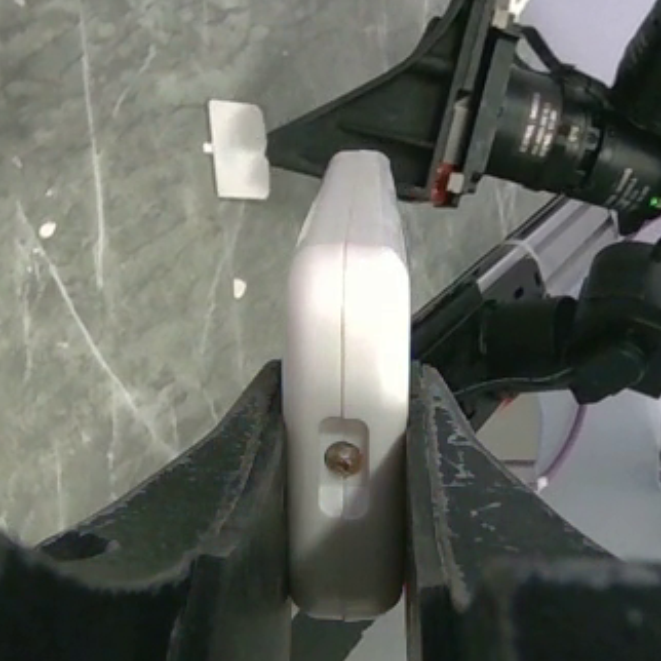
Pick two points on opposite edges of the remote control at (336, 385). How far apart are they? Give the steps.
Actual size: about 1.6 cm
Edge pixels: (282, 385), (407, 385)
Size in the image = 407 - 282 = 125 px
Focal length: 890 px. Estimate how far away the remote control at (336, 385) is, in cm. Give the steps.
Depth = focal length * actual size / size in the image = 890 * 1.6 / 125 = 11.4 cm
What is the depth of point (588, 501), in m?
0.72
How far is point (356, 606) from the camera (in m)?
0.11
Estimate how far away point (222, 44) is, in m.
0.45
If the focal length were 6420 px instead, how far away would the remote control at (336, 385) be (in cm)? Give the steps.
Depth = focal length * actual size / size in the image = 6420 * 1.6 / 125 = 82.2 cm
